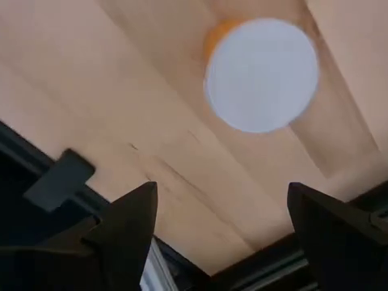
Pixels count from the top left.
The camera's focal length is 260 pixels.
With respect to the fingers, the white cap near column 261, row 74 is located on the right.
